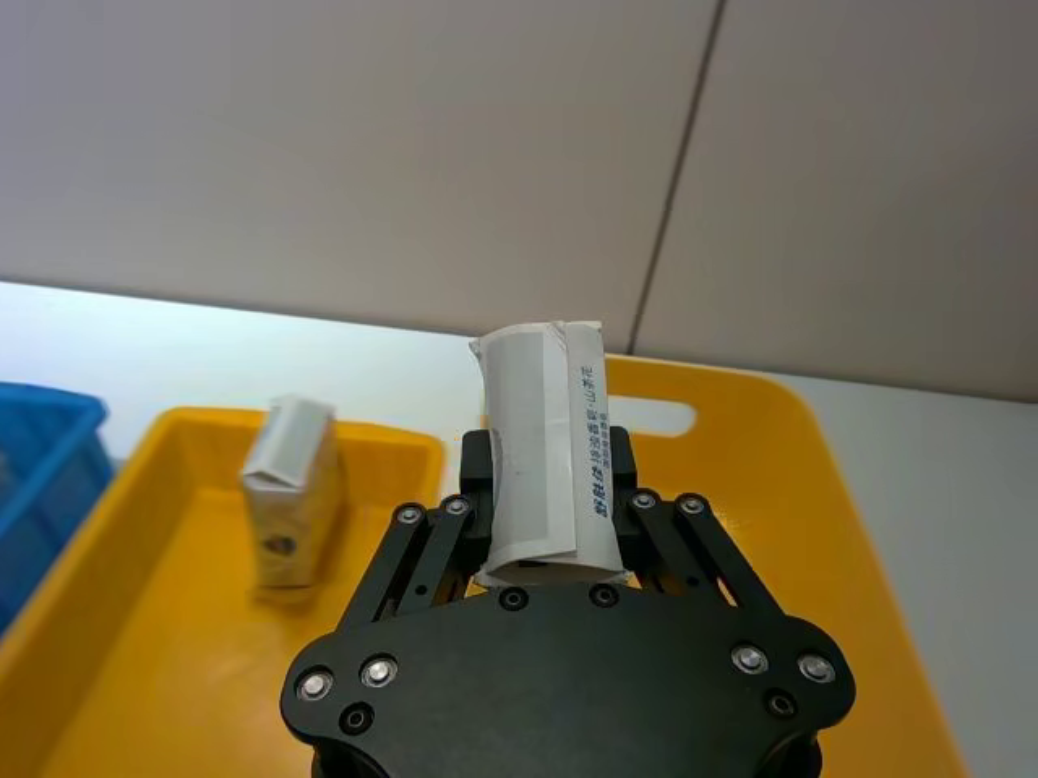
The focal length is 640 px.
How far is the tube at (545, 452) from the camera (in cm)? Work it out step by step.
Actual size ≈ 2.9 cm
Edges: (491, 456), (610, 449)
Apparent size = √((610 - 491)² + (456 - 449)²) = 119 px
Depth = focal length · actual size / apparent size = 640 · 2.9 / 119 = 15.6 cm
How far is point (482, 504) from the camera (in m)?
0.158
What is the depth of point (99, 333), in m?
0.541
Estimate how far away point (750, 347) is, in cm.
58.7
